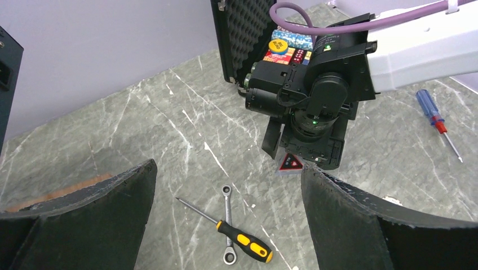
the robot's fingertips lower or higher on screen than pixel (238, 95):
lower
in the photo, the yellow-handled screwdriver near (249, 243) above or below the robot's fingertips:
below
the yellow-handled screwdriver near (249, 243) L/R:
right
